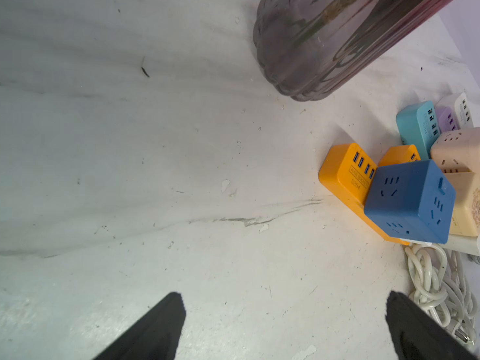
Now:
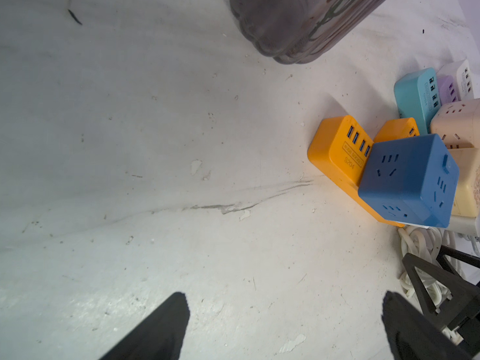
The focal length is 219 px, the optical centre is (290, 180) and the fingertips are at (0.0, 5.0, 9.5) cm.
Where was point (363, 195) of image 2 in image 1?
[368, 213]
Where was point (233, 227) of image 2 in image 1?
[254, 238]
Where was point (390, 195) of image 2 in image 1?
[392, 213]
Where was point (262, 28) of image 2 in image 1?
[283, 74]
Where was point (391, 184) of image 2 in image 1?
[393, 203]
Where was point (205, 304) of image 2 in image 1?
[227, 306]
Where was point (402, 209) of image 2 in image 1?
[404, 226]
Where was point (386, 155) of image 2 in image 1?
[388, 177]
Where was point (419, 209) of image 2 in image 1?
[419, 226]
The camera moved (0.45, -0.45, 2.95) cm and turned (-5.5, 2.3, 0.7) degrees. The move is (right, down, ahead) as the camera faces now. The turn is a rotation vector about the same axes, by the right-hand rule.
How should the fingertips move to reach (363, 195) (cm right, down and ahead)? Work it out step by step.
Match in image 1: (368, 213)
Lens distortion: small
Without the rotation = (368, 213) rotated by (5.5, -2.3, -0.7) degrees = (358, 191)
Disparity in x = 358 - 363 = -5 px, too small to triangulate
Depth by eye ≈ 21.2 cm
Right of the camera ≈ 7.1 cm
Down from the camera ≈ 1.3 cm
Offset = (right, down, depth) - fingertips = (7.1, 1.3, 21.2) - (0.0, 5.0, 9.5) = (7.1, -3.7, 11.7) cm
Between the fingers? no
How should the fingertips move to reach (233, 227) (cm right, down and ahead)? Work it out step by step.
Match in image 1: (254, 238)
Lens distortion: small
Without the rotation = (254, 238) rotated by (5.5, -2.3, -0.7) degrees = (246, 217)
Disparity in x = 246 - 233 = 13 px
Pixels from centre = 246 - 290 = -44 px
Depth = (focal length × move right - pixels from centre × move ahead) / disparity = (219 × 0.45 - (-44) × 2.95) / 13 = (98.55 - (-129.8)) / 13 = 228.35 / 13 = 17.6 cm
Right of the camera ≈ -4.5 cm
Down from the camera ≈ 3.5 cm
Offset = (right, down, depth) - fingertips = (-4.5, 3.5, 17.6) - (0.0, 5.0, 9.5) = (-4.5, -1.5, 8.1) cm
Between the fingers? no
